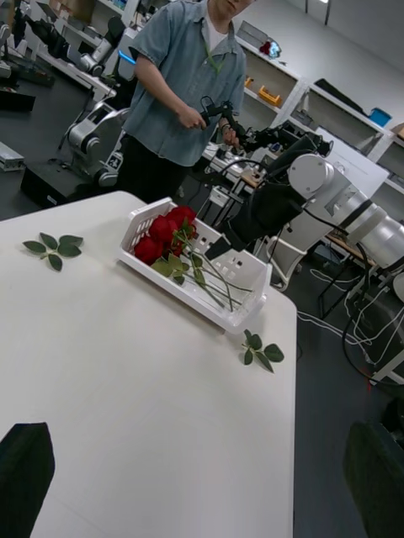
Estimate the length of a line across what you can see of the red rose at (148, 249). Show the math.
True size ≈ 5.9 cm
Endpoints: (139, 243), (159, 256)
Apparent size = √((159 - 139)² + (256 - 243)²) = 24 px
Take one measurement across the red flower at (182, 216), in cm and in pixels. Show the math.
True size ≈ 6.0 cm
Endpoints: (173, 209), (191, 223)
Apparent size = √((191 - 173)² + (223 - 209)²) = 23 px
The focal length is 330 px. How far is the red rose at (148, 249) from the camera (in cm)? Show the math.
Depth = focal length · true size / apparent size = 330 · 5.9 / 24 = 81.1 cm
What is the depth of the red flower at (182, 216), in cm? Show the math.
Depth = focal length · true size / apparent size = 330 · 6.0 / 23 = 86.1 cm
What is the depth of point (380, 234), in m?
0.53
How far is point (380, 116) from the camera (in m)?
4.76
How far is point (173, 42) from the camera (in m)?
1.27
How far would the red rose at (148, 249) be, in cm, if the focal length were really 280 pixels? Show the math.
Depth = focal length · true size / apparent size = 280 · 5.9 / 24 = 68.8 cm
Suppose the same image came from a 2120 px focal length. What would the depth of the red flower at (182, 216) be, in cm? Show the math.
Depth = focal length · true size / apparent size = 2120 · 6.0 / 23 = 553.0 cm
